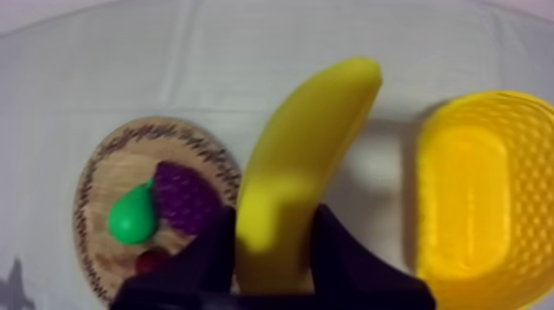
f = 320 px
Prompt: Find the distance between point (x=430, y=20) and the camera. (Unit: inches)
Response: Approx. 14.9 in.

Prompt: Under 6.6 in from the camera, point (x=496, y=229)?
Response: No.

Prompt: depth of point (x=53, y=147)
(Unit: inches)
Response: Approx. 18.2 in.

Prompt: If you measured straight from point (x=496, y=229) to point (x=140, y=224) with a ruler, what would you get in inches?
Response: Approx. 17.5 in.

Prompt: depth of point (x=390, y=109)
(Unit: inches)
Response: Approx. 14.7 in.

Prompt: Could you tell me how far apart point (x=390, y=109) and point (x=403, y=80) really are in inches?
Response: Approx. 1.7 in.

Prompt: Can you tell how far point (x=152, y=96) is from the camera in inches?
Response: Approx. 17.1 in.

